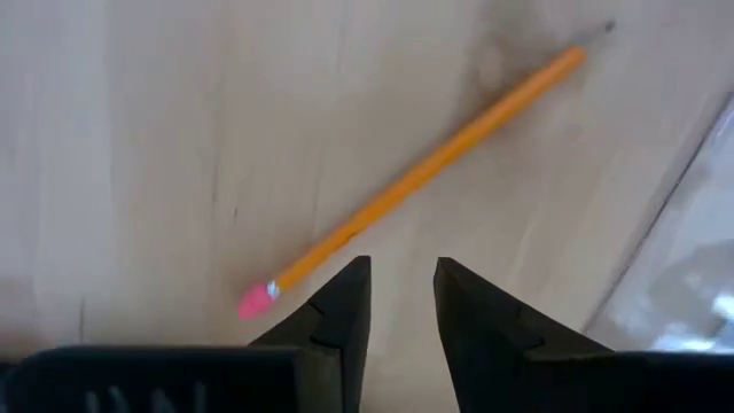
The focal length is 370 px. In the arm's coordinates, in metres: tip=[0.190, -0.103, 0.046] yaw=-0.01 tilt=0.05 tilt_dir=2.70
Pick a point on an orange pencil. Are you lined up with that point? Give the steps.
Orange pencil: pixel (424, 172)
Where the gripper would land: (399, 211)
Gap right in the picture ≈ 0.010 m
Gap up in the picture ≈ 0.018 m
Picture right, in the arm's axes = (cos(yaw), sin(yaw)) = (cos(-0.01), sin(-0.01)) = (1.000, -0.010)
Picture up, in the arm's axes = (-sin(yaw), cos(yaw)) = (0.010, 1.000)
Move = gap right × picture right + gap up × picture up = 0.010 × (1.000, -0.010) + 0.018 × (0.010, 1.000) = (0.010, 0.018) m
New position = tip + move = (0.190, -0.103) + (0.010, 0.018) = (0.200, -0.085) m
Distance to move = √(0.010² + 0.018²) = 0.021 m
Lined up (within 0.02 m)? 0.021 ≥ 0.02, so no
